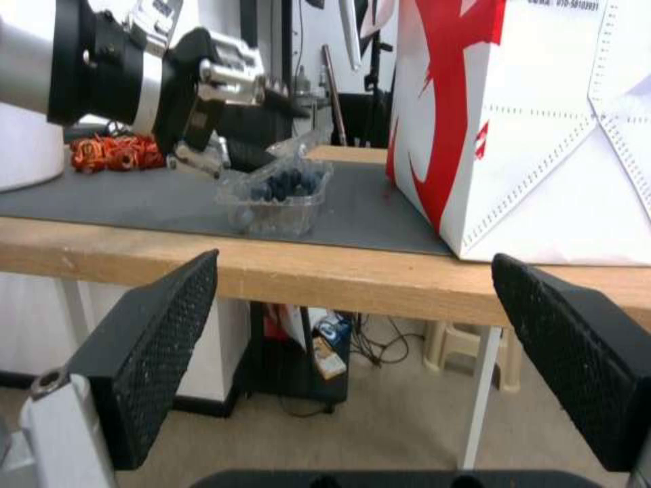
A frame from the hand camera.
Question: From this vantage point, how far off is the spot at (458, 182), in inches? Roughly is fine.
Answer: The depth is 11 in.

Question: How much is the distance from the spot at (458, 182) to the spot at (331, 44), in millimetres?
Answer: Around 2651 mm.

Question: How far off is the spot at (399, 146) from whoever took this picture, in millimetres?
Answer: Roughly 421 mm.

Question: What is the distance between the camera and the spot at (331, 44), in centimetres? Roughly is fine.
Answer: Approximately 264 cm.

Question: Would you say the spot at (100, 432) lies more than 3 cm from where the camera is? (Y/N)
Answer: Y

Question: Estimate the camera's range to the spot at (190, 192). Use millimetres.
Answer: 442 mm, roughly.

